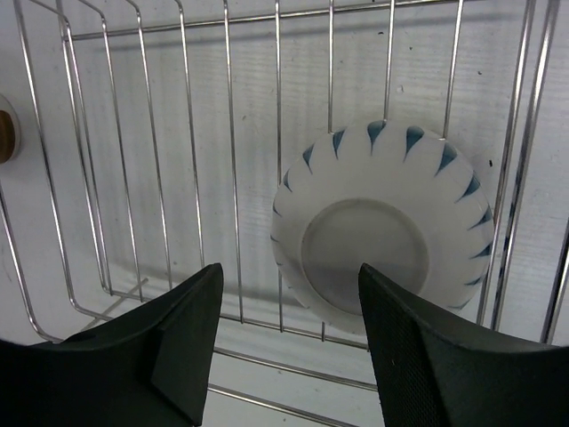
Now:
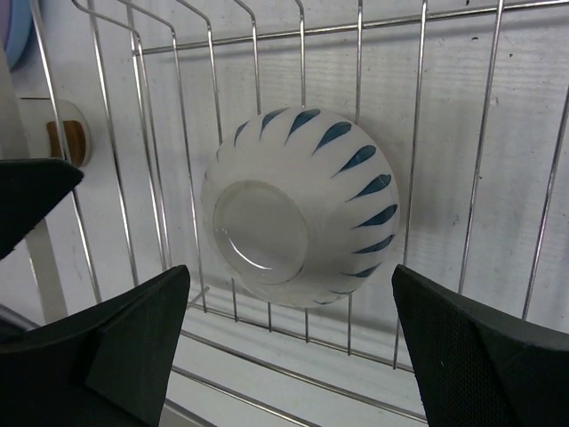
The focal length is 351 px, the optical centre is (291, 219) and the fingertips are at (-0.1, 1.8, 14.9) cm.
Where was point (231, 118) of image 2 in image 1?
[167, 108]
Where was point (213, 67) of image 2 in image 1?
[144, 54]
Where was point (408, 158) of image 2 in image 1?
[330, 143]
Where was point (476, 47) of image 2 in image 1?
[382, 41]
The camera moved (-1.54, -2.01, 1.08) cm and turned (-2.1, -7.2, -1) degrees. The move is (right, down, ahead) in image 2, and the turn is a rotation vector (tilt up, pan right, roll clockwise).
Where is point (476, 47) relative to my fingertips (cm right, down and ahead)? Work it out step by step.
Same point in image 1: (382, 41)
Lens distortion: small
With the camera's turn undone = (382, 41) rotated by (2.1, 7.2, 1) degrees = (437, 18)
Disparity in x = 437 - 476 = -39 px
Pixels from centre = 437 - 291 = 146 px
Depth = (focal length * move right - pixels from centre * move ahead) / disparity = (351 * (-1.54) - 146 * 1.08) / (-39) = (-540.54 - 157.68) / (-39) = -698.22 / (-39) = 17.9 cm
Right of the camera: about 9.6 cm
Down from the camera: about -8.9 cm
From the fingertips = (right, down, depth) - fingertips = (9.6, -8.9, 17.9) - (-0.1, 1.8, 14.9) = (9.7, -10.7, 3.0) cm
Between the fingers? no
